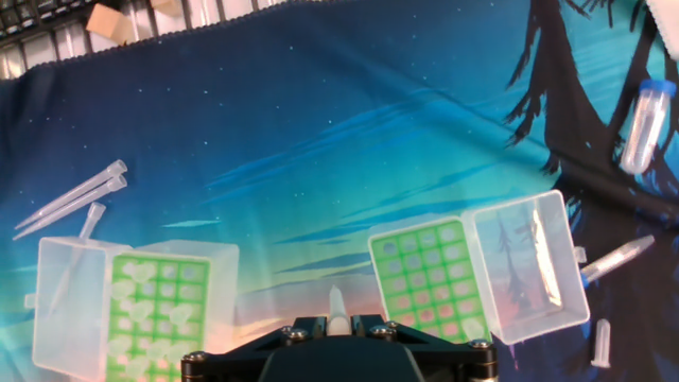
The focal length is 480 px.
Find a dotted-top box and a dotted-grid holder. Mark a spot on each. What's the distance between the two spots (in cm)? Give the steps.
Dotted-top box: at (420, 254), depth: about 42.9 cm
Dotted-grid holder: at (156, 297), depth: about 43.2 cm
Gap in the image plane: about 24.0 cm
Depth gap = 43.2 - 42.9 = 0.3 cm
Straight-line distance = sqrt(gap in the image plane^2 + depth gap^2) = sqrt(24.0^2 + 0.3^2) = 24.0 cm
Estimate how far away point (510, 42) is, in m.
0.55
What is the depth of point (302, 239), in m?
0.56
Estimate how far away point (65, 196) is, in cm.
56.6
